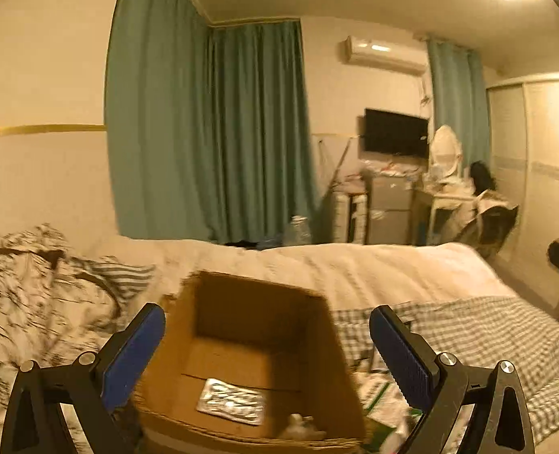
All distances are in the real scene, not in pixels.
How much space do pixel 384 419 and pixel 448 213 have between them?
2261 mm

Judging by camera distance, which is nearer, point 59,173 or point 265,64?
point 59,173

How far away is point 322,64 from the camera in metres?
2.06

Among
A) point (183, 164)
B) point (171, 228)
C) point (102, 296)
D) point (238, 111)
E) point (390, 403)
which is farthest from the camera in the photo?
point (238, 111)

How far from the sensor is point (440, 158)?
2141mm

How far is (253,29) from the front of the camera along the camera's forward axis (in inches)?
77.52

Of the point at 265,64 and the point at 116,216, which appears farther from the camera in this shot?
the point at 265,64

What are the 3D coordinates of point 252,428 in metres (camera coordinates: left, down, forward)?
(0.034, 0.287, 0.269)

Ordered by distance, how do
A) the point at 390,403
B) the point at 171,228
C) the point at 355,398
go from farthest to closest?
the point at 171,228 > the point at 390,403 > the point at 355,398

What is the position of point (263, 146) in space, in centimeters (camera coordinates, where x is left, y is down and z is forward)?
(15.0, -78.9, 233.7)

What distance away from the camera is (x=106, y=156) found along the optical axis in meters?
0.78

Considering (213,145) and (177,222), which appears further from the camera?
(213,145)

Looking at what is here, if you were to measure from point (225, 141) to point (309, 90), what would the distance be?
964mm

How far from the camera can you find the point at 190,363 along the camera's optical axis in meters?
0.36

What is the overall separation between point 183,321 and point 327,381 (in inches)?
8.97

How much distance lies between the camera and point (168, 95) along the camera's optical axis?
1299 mm

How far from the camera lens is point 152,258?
71.3 centimetres

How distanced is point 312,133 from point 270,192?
0.71 meters

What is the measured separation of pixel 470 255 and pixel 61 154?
1420 mm

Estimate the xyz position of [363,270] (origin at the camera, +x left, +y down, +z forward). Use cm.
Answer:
(-22.4, 11.3, 62.7)

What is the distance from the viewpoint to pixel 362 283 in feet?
1.93

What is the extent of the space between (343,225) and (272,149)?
3.277ft

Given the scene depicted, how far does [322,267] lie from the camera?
66.5 centimetres
